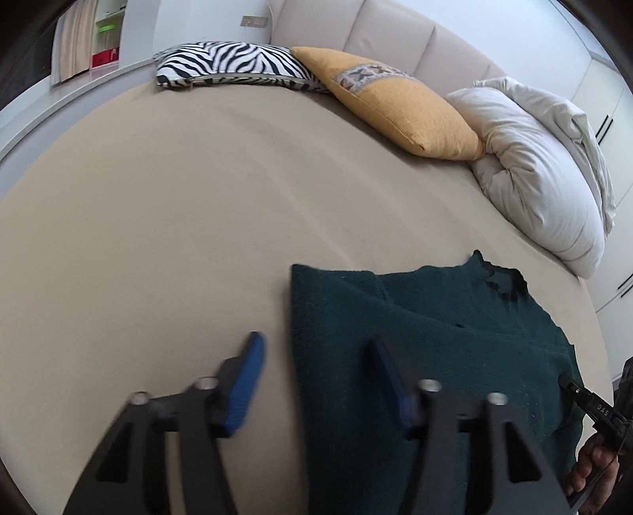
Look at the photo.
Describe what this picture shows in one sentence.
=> A wide-angle view of a bed with a beige sheet shows a dark green garment in front of a gripper, with two patterned pillows and a rumpled white duvet near the headboard.
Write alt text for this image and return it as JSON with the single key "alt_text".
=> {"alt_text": "A dark green garment lying on a beige bed with pillows and a bundled white duvet, seen past black gripper jaws."}
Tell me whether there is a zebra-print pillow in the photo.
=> Yes, there is a zebra-print pillow on the bed.
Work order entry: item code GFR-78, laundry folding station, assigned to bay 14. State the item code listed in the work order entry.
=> The item code is GFR-78.
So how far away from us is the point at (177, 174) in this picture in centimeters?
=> The range from the camera to the point at (177, 174) is 16.9 cm.
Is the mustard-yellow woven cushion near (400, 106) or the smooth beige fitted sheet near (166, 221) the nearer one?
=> Of the two, the mustard-yellow woven cushion near (400, 106) and the smooth beige fitted sheet near (166, 221), the one nearest the camera is the smooth beige fitted sheet.
